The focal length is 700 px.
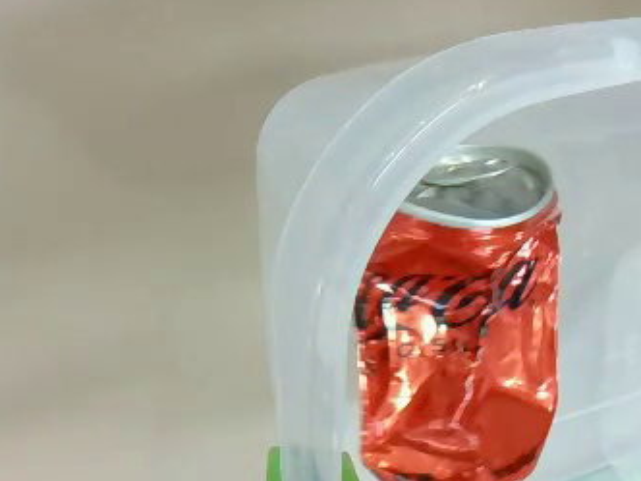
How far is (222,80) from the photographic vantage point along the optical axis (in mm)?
302

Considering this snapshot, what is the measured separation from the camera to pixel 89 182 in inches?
11.77

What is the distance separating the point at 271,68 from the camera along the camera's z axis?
30.7cm

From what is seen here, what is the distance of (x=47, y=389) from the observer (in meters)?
0.325

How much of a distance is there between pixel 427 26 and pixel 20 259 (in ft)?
0.717

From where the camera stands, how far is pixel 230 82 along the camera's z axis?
30.4 cm

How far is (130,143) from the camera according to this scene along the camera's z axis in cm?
29.9

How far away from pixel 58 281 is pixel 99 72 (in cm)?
9.8

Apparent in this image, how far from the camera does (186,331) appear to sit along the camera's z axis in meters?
0.338

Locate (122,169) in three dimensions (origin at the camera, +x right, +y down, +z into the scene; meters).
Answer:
(-0.087, -0.033, 0.302)

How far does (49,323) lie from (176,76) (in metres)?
0.130

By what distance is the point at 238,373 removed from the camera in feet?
1.164

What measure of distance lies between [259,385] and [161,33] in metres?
0.185

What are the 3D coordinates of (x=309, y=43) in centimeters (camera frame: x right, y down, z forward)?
(-0.4, -8.9, 30.9)

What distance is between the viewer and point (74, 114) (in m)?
0.287

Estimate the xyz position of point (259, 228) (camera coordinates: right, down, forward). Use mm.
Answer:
(-29, -6, 331)
